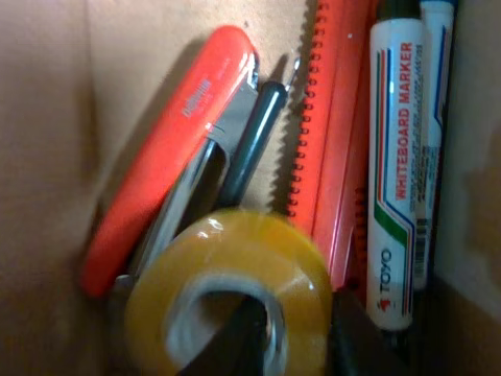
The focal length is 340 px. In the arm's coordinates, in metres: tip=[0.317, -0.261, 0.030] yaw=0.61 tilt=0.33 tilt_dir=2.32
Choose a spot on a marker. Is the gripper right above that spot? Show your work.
Marker: at (435, 21)
Where the gripper would land: (291, 308)
Offset right in the picture ~ 0.043 m
Offset up in the picture ~ 0.084 m
Picture right, in the arm's axes = (cos(yaw), sin(yaw)) = (cos(0.61), sin(0.61)) = (0.820, 0.573)
Picture up, in the arm's axes = (-sin(yaw), cos(yaw)) = (-0.573, 0.820)
Move = offset right * picture right + offset up * picture up = 0.043 * (0.820, 0.573) + 0.084 * (-0.573, 0.820) = (-0.013, 0.094) m
Target = tip + move = (0.317, -0.261) + (-0.013, 0.094) = (0.304, -0.167) m
Distance to move = sqrt((-0.013)**2 + 0.094**2) = 0.095 m
Lined up (within 0.02 m)? 0.095 >= 0.02, so no
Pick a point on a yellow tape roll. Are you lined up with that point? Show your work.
Yellow tape roll: at (241, 254)
Where the gripper would land: (291, 308)
Offset right in the picture ~ -0.012 m
Offset up in the picture ~ 0.018 m
Picture right, in the arm's axes = (cos(yaw), sin(yaw)) = (cos(0.61), sin(0.61)) = (0.820, 0.573)
Picture up, in the arm's axes = (-sin(yaw), cos(yaw)) = (-0.573, 0.820)
Move = offset right * picture right + offset up * picture up = -0.012 * (0.820, 0.573) + 0.018 * (-0.573, 0.820) = (-0.020, 0.008) m
Target = tip + move = (0.317, -0.261) + (-0.020, 0.008) = (0.297, -0.253) m
Distance to move = sqrt((-0.020)**2 + 0.008**2) = 0.022 m
Lined up (within 0.02 m)? 0.022 >= 0.02, so no
